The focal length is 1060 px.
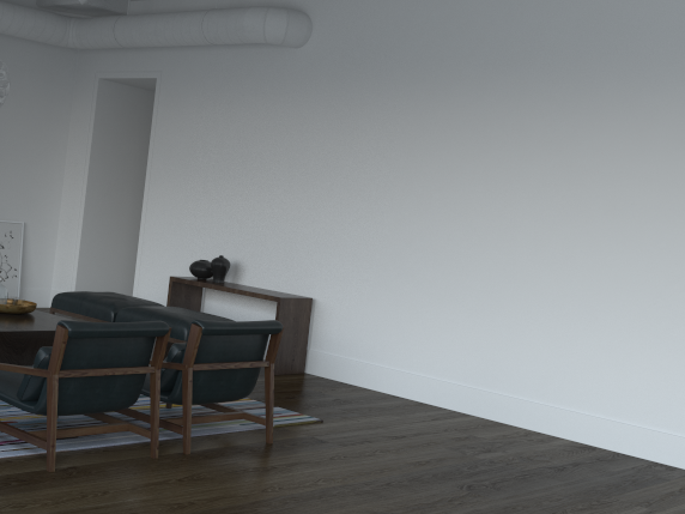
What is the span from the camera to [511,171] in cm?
759

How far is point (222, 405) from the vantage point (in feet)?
20.8

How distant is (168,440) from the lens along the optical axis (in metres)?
5.87

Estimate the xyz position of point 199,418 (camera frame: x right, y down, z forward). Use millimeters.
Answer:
(-797, 896, 5946)

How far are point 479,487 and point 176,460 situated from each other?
5.18 ft

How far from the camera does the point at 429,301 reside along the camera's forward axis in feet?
26.3

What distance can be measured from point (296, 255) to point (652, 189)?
3.13m

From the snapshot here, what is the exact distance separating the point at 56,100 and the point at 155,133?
1.46m

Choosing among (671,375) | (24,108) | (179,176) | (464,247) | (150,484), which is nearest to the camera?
(150,484)

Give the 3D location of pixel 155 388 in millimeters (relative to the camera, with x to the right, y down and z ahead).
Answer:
(-959, 671, 5450)

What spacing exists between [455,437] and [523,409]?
2.64 feet

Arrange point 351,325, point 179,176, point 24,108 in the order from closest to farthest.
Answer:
point 351,325, point 179,176, point 24,108

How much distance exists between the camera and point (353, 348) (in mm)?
8469

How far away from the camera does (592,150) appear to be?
7.19 metres

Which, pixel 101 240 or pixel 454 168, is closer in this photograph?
pixel 454 168

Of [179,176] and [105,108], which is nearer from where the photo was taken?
[179,176]

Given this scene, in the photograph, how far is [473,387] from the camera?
25.4 ft

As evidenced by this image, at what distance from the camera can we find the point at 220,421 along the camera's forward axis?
6.08 m

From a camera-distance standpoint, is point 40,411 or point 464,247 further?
point 464,247

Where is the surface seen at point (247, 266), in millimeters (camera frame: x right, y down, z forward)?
(-833, 82, 9274)

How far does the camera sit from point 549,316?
290 inches

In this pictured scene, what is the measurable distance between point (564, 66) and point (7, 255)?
239 inches

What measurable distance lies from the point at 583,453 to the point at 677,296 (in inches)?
45.2
